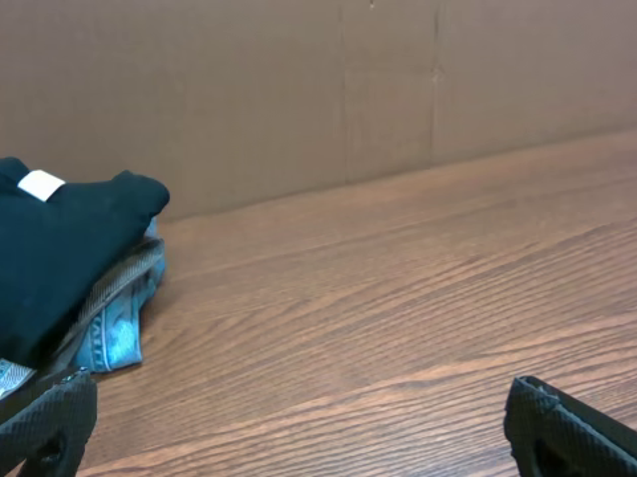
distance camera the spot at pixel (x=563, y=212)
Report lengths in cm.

Looks like 51.9 cm.

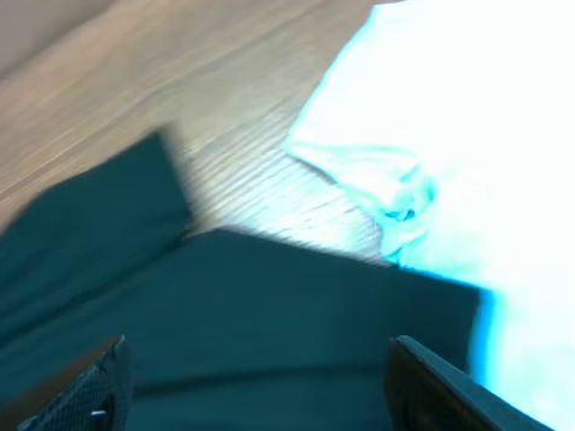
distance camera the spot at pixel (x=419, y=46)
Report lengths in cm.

Looks like 43.5 cm.

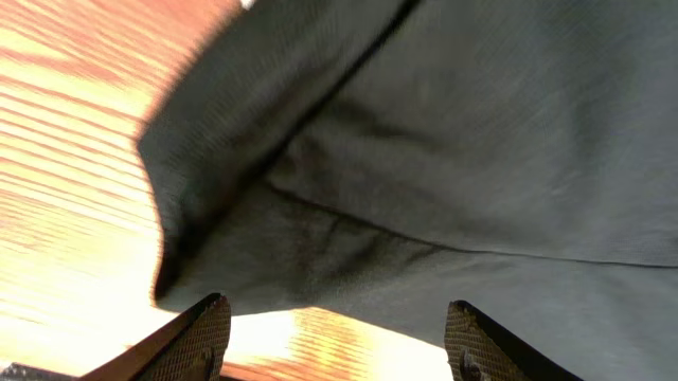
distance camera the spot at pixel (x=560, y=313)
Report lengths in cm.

Looks like 19.3 cm.

